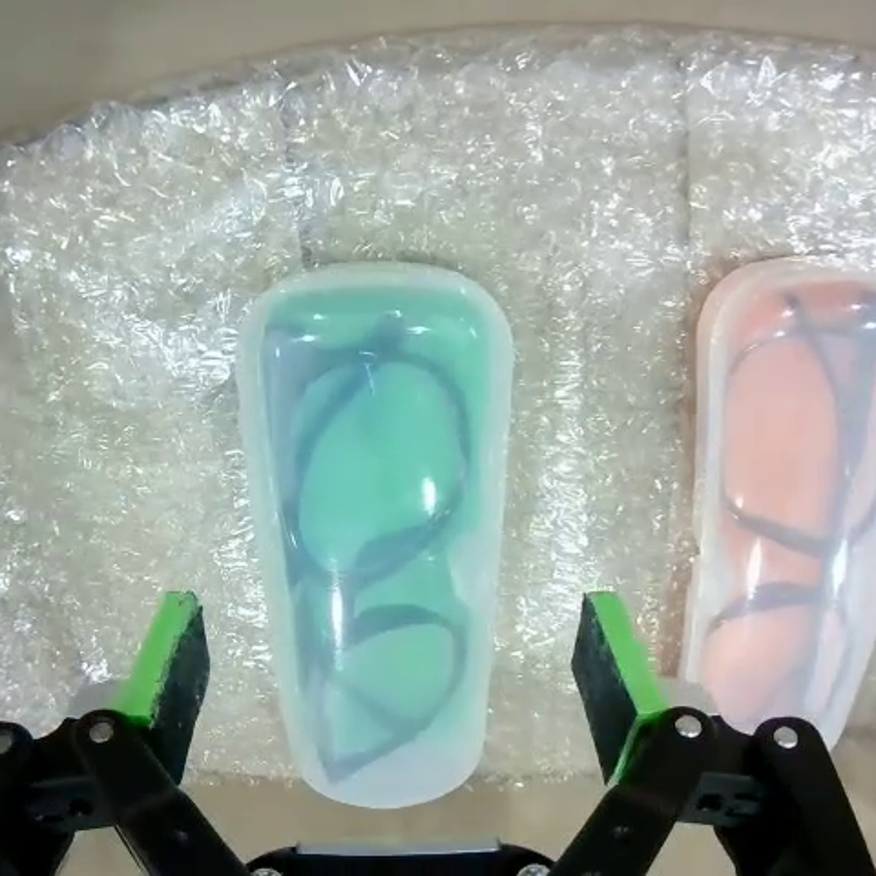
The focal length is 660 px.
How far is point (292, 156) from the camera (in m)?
0.143
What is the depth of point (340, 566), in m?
0.166
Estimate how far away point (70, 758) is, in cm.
8.8
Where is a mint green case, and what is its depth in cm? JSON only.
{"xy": [373, 457], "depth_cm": 15.6}
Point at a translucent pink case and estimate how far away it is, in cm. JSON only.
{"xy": [809, 511], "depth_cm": 14.6}
